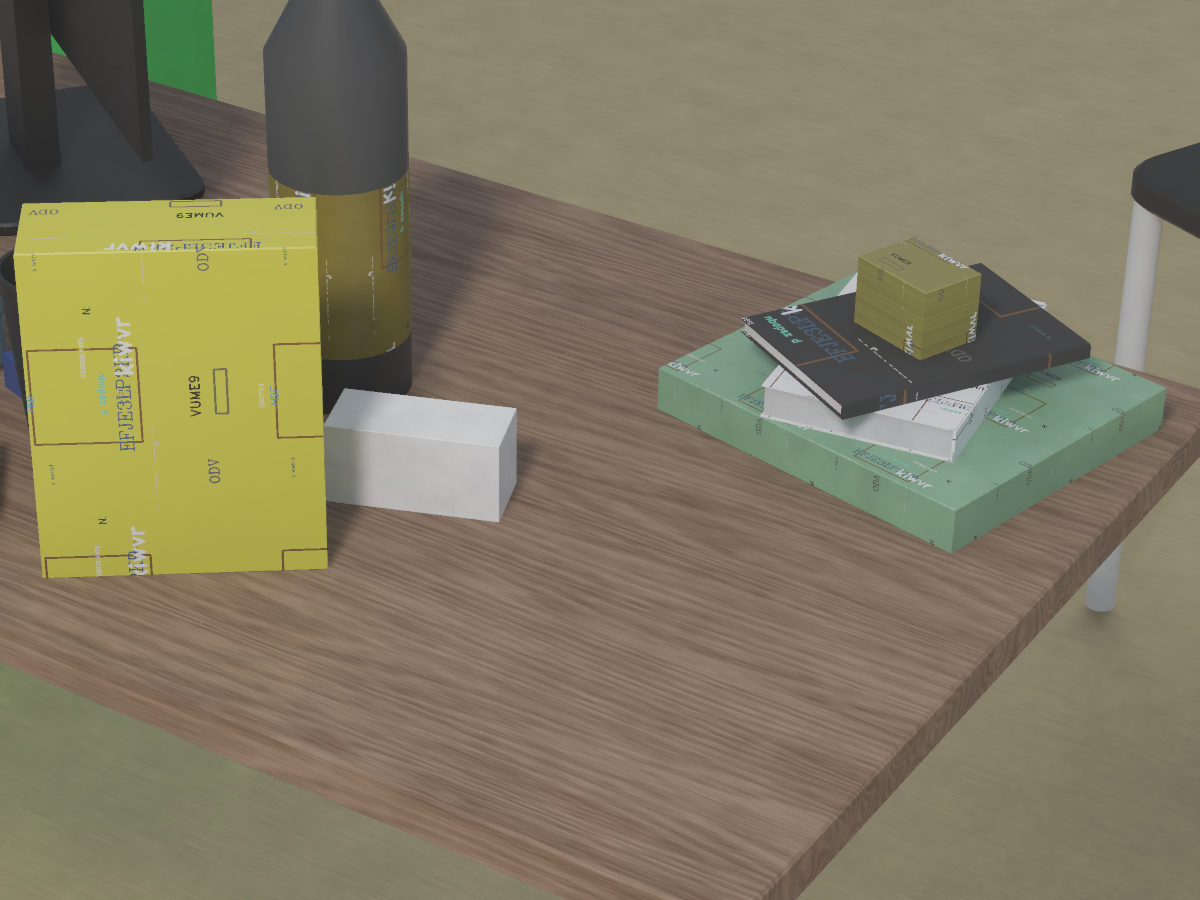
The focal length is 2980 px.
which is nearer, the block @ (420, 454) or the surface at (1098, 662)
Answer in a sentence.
It looks like the block @ (420, 454) is nearer.

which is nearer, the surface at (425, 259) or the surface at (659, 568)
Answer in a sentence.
It looks like the surface at (659, 568) is nearer.

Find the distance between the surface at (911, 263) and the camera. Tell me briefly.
Roughly 1.86 metres from the viewpoint.

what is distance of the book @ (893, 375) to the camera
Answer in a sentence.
It's roughly 1.83 metres from the lens.

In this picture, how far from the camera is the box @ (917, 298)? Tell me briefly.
1.83 metres or so.

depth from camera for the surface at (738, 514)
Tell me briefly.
Estimated at 1.81 metres.

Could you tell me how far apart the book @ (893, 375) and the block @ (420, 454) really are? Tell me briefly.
Roughly 0.30 metres in a straight line.

